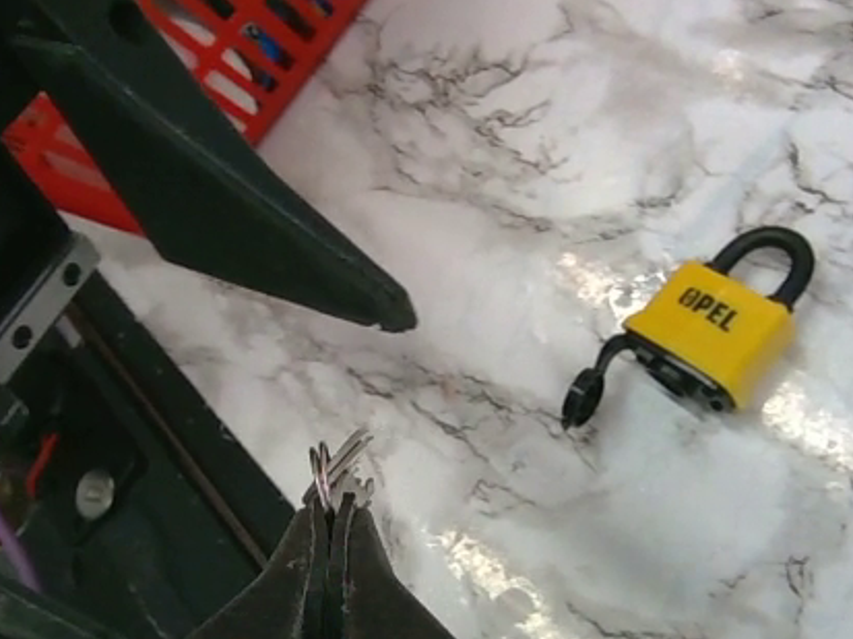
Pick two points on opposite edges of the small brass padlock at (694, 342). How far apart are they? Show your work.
Physical size ≈ 4.8 cm
Endpoints: (653, 299), (749, 399)
Size in the image = √((749 − 653)² + (399 − 299)²) = 139 px
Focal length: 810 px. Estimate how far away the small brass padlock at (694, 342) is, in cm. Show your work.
Distance from the camera = focal length × physical size ÷ size in the image = 810 × 4.8 ÷ 139 = 28.0 cm
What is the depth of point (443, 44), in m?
0.402
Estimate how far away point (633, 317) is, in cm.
29.2
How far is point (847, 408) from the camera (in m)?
0.272
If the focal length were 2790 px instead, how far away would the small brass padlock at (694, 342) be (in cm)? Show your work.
Distance from the camera = focal length × physical size ÷ size in the image = 2790 × 4.8 ÷ 139 = 96.3 cm
